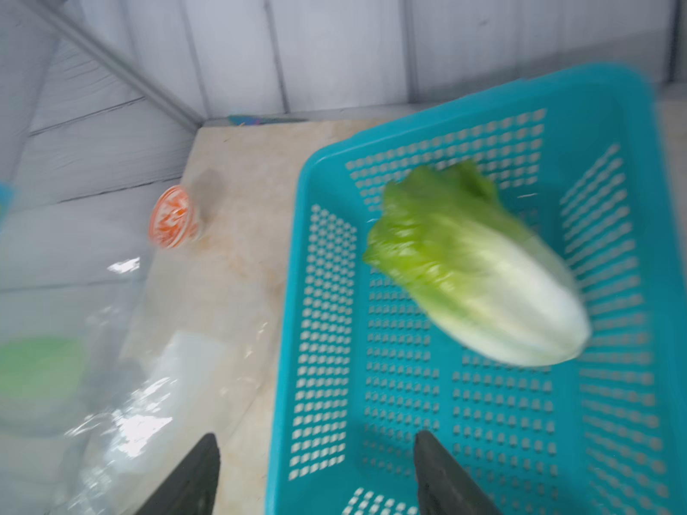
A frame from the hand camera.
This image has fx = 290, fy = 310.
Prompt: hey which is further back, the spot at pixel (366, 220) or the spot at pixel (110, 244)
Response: the spot at pixel (110, 244)

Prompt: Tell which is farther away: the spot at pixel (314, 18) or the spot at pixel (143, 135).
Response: the spot at pixel (143, 135)

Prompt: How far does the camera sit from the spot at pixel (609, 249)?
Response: 0.212 m

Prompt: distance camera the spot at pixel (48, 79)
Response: 0.444 m

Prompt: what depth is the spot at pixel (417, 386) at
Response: 0.292 m

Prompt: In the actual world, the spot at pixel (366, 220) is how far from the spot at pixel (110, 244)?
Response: 0.534 m

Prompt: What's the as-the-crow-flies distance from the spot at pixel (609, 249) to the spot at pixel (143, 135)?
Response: 0.723 m

